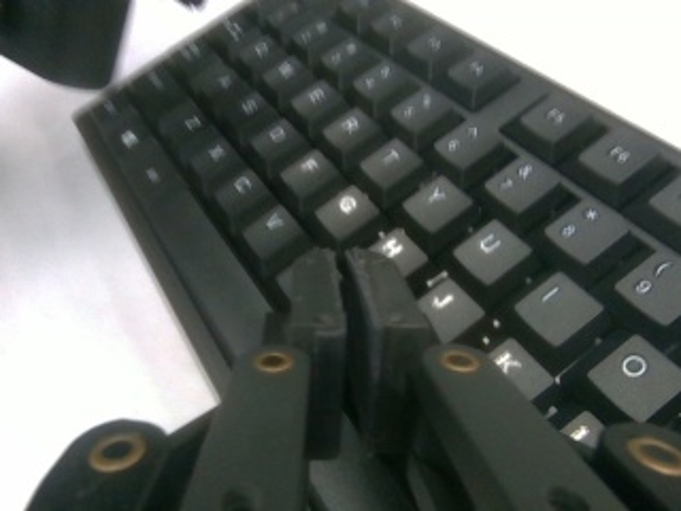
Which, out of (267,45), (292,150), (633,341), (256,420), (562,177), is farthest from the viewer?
(267,45)

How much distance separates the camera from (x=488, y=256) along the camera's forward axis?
4.40 inches

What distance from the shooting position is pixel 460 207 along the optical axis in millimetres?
119

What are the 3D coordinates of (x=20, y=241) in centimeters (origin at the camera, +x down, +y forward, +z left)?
(-0.5, 16.8, 12.4)

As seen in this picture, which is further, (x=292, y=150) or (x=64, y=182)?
(x=64, y=182)

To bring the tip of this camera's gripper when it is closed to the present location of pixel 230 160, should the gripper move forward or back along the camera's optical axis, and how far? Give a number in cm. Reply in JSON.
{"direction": "forward", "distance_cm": 3.3}

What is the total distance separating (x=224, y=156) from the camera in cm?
14.6

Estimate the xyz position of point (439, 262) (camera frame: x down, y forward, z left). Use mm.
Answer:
(2, 117, -24)

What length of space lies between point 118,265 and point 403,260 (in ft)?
0.329

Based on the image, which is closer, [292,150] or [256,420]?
[256,420]

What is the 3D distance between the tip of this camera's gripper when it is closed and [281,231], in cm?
2.5

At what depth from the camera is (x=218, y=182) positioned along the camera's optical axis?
14.2cm

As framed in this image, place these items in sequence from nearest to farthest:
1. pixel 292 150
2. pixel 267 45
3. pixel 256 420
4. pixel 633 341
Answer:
pixel 256 420 → pixel 633 341 → pixel 292 150 → pixel 267 45

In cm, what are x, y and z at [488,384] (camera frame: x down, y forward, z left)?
(1.7, 6.3, -2.0)

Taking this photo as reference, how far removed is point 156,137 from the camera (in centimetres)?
16.0

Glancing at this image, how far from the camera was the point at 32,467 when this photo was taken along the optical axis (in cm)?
12.3

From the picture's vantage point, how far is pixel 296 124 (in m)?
0.151

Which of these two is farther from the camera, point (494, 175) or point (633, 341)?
point (494, 175)

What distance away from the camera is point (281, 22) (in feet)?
0.574

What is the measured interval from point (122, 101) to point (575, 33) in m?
0.170

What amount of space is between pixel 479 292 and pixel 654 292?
0.034 meters

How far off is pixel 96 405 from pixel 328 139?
0.344 ft

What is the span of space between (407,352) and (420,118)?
84 millimetres

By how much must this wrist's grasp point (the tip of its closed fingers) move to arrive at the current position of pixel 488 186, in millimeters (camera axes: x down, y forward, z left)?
(-26, 9, -39)

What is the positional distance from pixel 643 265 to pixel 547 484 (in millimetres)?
76

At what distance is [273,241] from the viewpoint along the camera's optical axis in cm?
12.4

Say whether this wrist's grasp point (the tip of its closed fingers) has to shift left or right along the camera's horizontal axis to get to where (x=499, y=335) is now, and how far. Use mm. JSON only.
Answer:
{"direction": "right", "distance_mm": 36}
